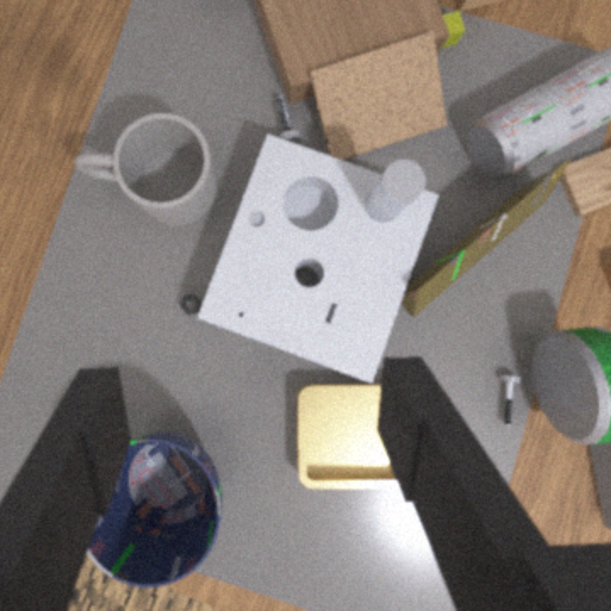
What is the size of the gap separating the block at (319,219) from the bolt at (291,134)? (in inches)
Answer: 0.3 inches
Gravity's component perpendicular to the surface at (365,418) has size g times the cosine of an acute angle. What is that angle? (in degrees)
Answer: 0 degrees
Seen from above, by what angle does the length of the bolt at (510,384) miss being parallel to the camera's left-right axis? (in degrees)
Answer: 85 degrees
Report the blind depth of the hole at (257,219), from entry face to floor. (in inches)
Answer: 0.2 inches
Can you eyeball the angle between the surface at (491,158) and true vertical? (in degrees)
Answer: 0 degrees
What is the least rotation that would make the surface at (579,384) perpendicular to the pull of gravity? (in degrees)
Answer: 90 degrees
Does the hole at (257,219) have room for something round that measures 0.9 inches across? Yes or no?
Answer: no
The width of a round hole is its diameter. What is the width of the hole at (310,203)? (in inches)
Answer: 1.7 inches
